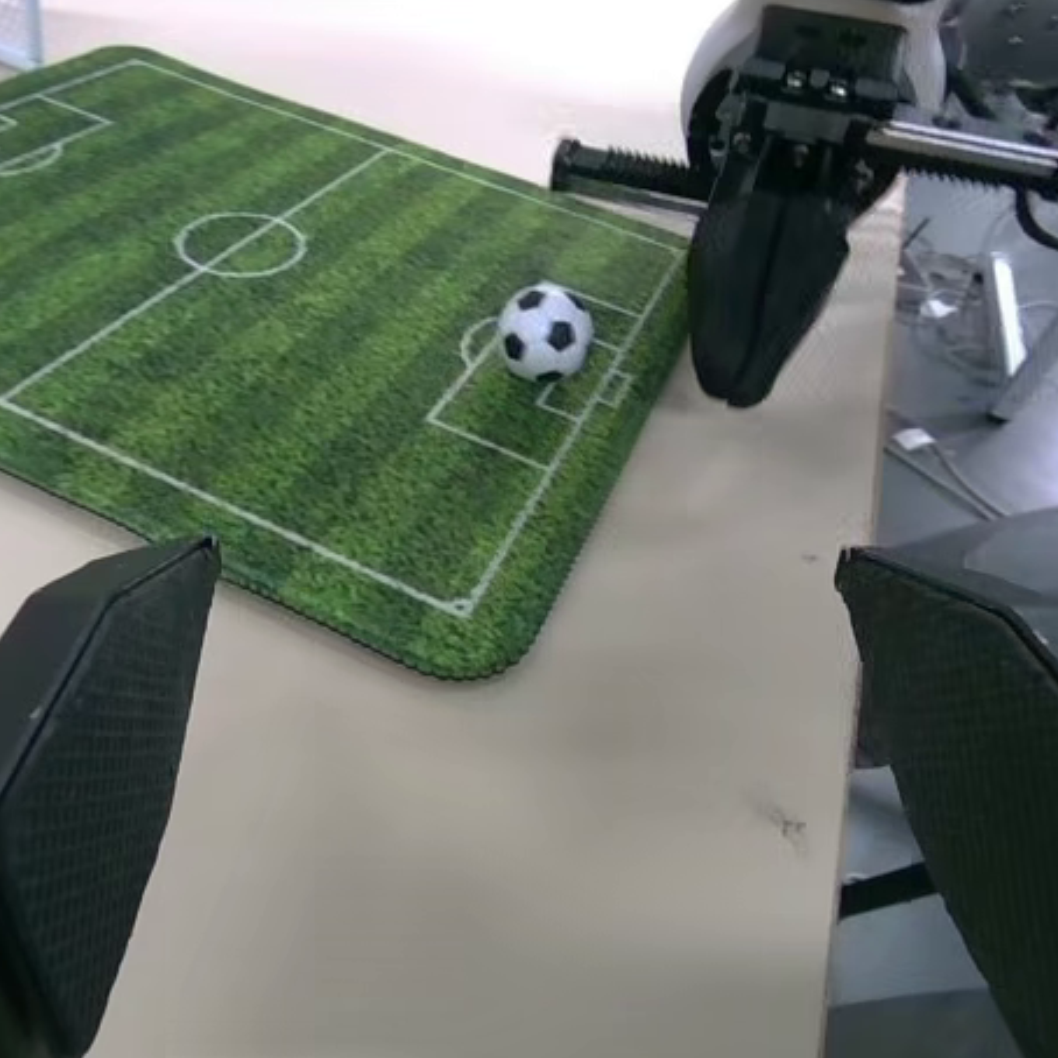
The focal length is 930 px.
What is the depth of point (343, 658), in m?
0.155
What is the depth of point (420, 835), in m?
0.134
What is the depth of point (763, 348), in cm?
20.2
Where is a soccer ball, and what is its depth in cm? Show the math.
Location: (544, 320)
Opposite edges: (532, 381), (556, 286)
Size in the image = √((556 - 532)² + (381 - 286)²) = 98 px
Physical size ≈ 2.3 cm
Distance from the camera = focal length · physical size / size in the image = 930 · 2.3 / 98 = 21.8 cm
